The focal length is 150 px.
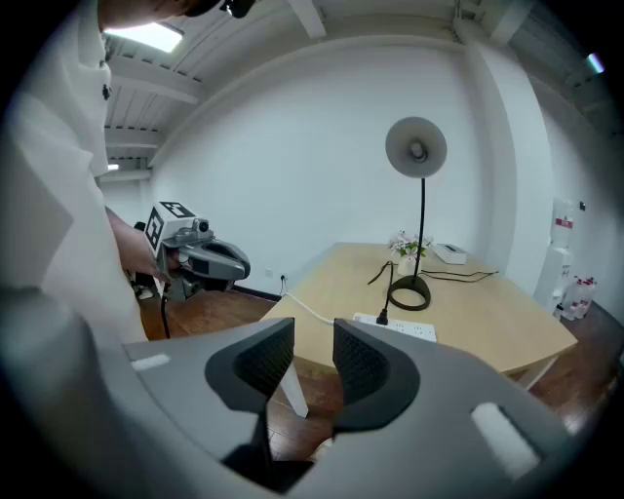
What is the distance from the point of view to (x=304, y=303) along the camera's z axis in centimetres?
43.7

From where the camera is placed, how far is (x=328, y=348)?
10.66 inches

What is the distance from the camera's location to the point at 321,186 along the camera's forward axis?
1040 mm

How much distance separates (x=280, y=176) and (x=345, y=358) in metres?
1.268

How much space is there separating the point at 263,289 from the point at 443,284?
165.2 cm

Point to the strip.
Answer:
[396,328]

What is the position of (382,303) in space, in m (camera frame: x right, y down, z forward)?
(0.210, 0.172, 0.413)

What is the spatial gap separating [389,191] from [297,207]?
68.7 cm

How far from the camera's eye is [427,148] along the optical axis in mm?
267

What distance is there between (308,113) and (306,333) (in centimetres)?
135.2

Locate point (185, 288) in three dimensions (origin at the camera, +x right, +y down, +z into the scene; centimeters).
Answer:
(-19.5, 6.3, 17.8)

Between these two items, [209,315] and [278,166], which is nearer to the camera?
[278,166]

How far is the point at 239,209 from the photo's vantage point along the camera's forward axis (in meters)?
1.390

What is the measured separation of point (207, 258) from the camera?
0.168m

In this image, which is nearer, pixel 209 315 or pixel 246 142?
pixel 246 142

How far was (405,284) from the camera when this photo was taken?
0.467m

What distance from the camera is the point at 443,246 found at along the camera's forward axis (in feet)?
2.267

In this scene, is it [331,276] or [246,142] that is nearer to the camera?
[331,276]
